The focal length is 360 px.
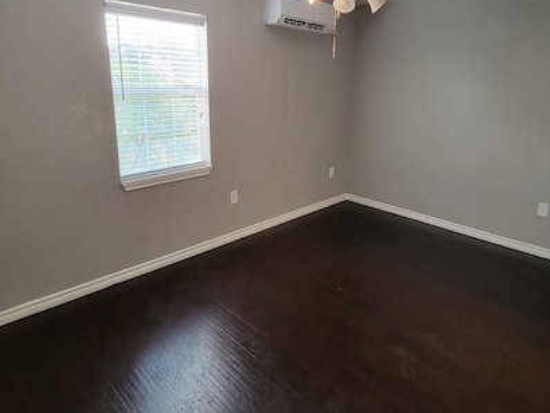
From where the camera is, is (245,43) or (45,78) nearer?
(45,78)

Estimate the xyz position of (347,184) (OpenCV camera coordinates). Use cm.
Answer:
(95, -31, 456)

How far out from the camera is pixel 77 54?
2.29 m

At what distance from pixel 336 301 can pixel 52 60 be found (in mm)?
2360

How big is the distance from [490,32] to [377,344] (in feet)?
9.17

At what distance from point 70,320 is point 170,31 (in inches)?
80.4

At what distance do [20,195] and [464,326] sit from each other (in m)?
2.83

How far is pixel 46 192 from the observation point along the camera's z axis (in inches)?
95.1

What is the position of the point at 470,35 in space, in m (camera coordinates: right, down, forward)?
(1.83, -1.60, 3.06)

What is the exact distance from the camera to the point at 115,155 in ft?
8.61

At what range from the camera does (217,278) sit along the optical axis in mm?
2902

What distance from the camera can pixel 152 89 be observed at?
2.68m

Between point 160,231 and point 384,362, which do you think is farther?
point 160,231

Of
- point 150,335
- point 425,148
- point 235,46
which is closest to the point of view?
point 150,335

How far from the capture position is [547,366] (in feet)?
6.59

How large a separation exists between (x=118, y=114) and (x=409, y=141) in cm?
281

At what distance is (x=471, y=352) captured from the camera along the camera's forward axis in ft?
6.97

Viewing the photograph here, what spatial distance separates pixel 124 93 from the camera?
2556 mm

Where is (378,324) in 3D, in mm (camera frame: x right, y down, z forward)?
(670, 724, 2372)

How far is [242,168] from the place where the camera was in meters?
3.41

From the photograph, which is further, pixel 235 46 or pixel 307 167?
pixel 307 167

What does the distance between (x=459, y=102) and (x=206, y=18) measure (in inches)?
96.2

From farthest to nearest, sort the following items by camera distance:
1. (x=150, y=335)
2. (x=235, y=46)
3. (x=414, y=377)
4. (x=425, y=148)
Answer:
(x=425, y=148), (x=235, y=46), (x=150, y=335), (x=414, y=377)
